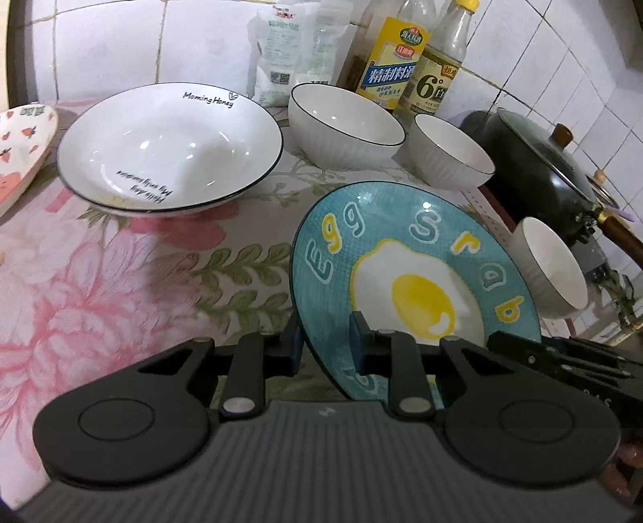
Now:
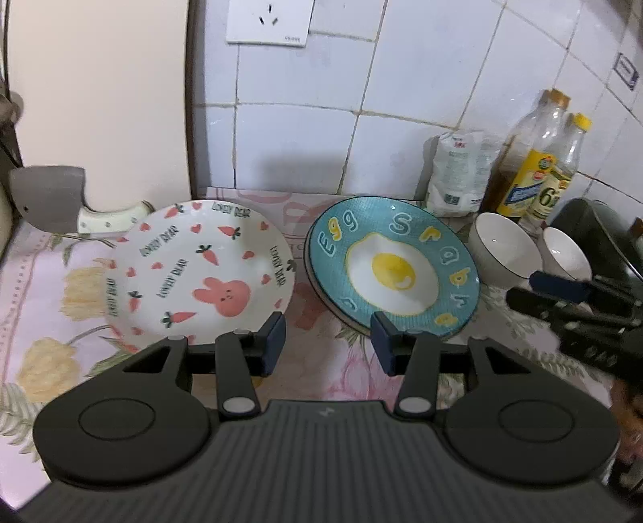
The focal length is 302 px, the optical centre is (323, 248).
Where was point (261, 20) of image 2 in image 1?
out of view
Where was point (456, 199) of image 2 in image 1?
[286, 77]
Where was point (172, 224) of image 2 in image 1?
out of view
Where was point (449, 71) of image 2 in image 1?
out of view
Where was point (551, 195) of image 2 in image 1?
[433, 85]
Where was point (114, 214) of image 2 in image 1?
out of view
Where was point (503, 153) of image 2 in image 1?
[361, 36]
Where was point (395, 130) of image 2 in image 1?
[209, 12]
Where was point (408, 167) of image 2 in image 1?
[231, 52]
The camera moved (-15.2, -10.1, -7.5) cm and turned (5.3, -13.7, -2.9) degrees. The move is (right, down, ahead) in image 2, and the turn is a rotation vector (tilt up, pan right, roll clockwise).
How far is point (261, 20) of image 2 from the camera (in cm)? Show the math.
Match in image 1: out of view, so can't triangulate
Depth by eye ≈ 24.2 cm
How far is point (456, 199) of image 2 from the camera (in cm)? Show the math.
Match in image 1: (286, 77)
Lens distortion: too large to triangulate
Depth by eye ≈ 40.6 cm
